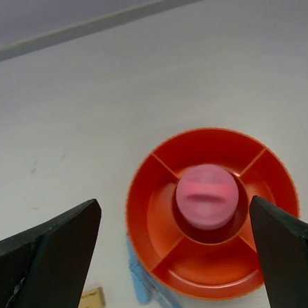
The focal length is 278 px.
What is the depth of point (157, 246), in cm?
25.8
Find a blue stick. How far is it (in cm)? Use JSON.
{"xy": [152, 291], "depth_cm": 30.6}
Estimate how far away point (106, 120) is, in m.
0.374
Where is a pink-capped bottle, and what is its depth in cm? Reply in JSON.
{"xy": [207, 196], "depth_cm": 18.9}
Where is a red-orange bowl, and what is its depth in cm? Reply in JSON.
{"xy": [197, 260], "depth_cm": 24.6}
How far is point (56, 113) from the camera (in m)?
0.385
